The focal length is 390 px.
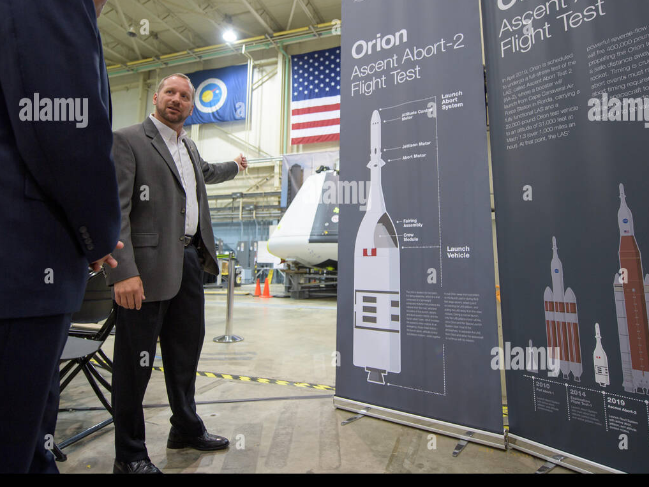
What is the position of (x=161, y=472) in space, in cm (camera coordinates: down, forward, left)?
(98, 176, 70)

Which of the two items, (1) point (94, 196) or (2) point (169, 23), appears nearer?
(1) point (94, 196)

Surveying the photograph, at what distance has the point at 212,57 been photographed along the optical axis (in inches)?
615

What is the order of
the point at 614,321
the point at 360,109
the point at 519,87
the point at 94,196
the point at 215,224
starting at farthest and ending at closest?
the point at 215,224
the point at 360,109
the point at 519,87
the point at 614,321
the point at 94,196

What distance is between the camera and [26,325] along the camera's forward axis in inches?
34.8

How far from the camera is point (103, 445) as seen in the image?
2152mm

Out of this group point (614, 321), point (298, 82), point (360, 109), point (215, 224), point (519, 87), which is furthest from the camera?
point (215, 224)

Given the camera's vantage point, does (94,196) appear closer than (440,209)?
Yes

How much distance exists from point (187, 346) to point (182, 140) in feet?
3.72

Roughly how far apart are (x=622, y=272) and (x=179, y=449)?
88.5 inches

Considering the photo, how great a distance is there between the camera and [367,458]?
1.94 metres

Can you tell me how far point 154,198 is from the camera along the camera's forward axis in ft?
6.13

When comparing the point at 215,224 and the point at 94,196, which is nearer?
the point at 94,196

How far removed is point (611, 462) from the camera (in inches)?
64.5

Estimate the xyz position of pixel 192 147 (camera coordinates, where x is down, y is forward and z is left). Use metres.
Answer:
(-0.55, 2.26, 0.76)

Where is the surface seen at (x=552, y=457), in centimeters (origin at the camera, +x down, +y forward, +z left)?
(98, 183, -105)

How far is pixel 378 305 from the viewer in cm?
250

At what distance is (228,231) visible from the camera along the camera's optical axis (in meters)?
17.0

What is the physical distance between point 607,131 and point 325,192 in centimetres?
641

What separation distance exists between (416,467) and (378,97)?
7.13 feet

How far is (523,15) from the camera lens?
1995mm

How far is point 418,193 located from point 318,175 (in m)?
6.71

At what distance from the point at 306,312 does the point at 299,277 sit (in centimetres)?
265
